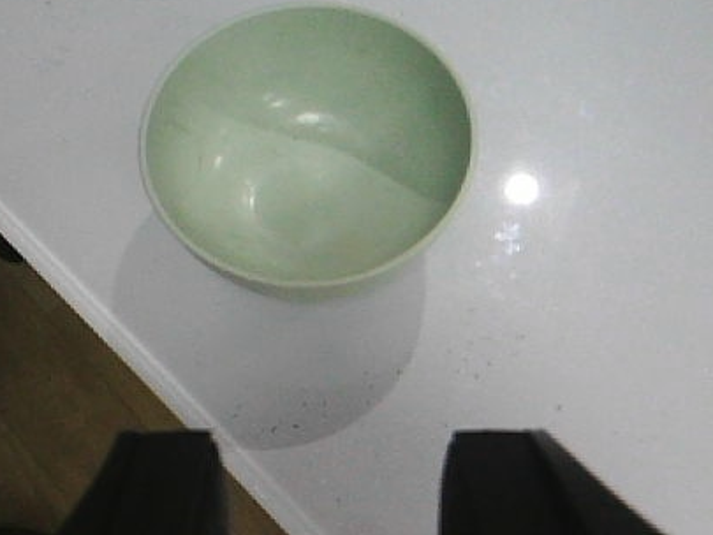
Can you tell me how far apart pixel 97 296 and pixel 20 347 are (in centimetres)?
90.8

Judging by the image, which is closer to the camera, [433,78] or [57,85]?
[433,78]

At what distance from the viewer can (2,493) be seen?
1.117 meters

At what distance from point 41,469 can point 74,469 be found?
4.5 centimetres

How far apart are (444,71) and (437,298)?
3.79 inches

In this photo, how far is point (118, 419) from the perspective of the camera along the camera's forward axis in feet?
3.807

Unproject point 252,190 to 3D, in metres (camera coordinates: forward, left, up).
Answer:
(0.379, 0.046, 0.034)

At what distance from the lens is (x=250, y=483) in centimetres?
34.2

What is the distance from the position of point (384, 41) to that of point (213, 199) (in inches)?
3.87

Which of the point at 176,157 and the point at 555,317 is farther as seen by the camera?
the point at 555,317

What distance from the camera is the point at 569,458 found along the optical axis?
0.333 ft

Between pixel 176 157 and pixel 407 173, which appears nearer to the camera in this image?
pixel 176 157

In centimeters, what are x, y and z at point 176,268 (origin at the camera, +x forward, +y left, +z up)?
(37.9, 7.9, 0.0)

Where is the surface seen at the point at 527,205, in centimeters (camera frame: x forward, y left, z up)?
(40.0, -7.8, 2.9)

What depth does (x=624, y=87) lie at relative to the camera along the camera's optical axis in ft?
1.418

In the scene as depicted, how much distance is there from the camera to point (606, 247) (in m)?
0.392

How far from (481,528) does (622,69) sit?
386mm

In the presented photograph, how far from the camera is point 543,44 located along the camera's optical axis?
17.40 inches

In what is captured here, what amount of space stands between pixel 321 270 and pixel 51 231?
125 mm

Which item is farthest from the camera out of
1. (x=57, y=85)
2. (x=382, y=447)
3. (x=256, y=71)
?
(x=57, y=85)

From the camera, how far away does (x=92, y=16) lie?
0.440 m

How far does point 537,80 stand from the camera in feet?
1.417

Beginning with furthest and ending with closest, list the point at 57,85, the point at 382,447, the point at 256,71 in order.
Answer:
the point at 57,85 → the point at 256,71 → the point at 382,447
